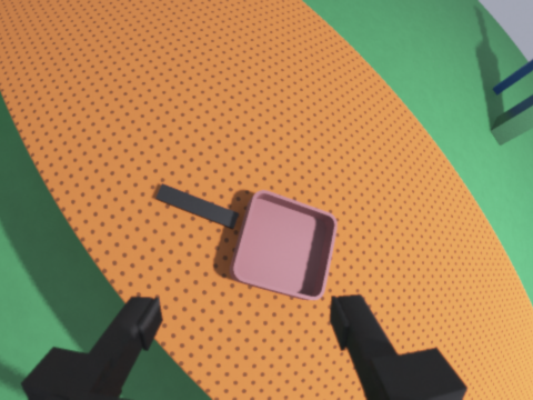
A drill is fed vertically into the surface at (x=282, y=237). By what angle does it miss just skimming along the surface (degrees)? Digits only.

90

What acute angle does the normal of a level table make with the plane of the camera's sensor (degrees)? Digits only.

66

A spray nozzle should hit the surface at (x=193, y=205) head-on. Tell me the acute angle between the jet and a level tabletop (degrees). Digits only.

89

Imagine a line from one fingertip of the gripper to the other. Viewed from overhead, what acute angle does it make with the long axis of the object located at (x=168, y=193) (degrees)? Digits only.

18

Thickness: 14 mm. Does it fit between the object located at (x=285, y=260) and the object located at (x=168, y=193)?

no

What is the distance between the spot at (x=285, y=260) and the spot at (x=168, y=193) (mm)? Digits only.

193

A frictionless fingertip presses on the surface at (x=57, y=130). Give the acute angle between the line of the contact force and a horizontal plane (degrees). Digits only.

90

